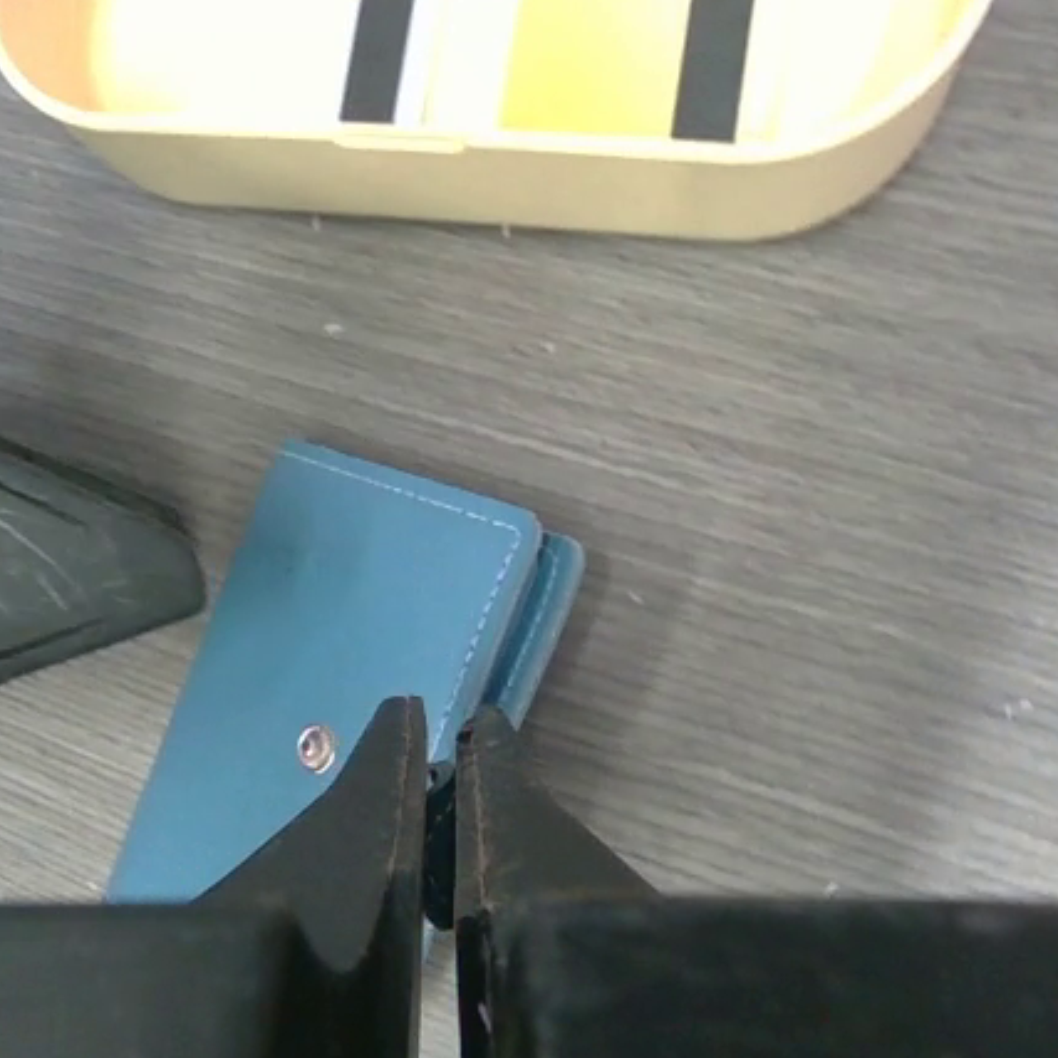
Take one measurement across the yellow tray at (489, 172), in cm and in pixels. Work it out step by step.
Real span: about 16.0 cm
Edges: (50, 117), (935, 117)
Span in the image = 935 - 50 = 885 px
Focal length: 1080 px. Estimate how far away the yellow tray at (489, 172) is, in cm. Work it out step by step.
Depth = focal length * real span / span in the image = 1080 * 16.0 / 885 = 19.5 cm
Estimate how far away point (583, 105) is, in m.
0.218
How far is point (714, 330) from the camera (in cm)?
21.4
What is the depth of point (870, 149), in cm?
17.8
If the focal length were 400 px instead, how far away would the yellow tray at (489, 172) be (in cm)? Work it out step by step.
Depth = focal length * real span / span in the image = 400 * 16.0 / 885 = 7.2 cm
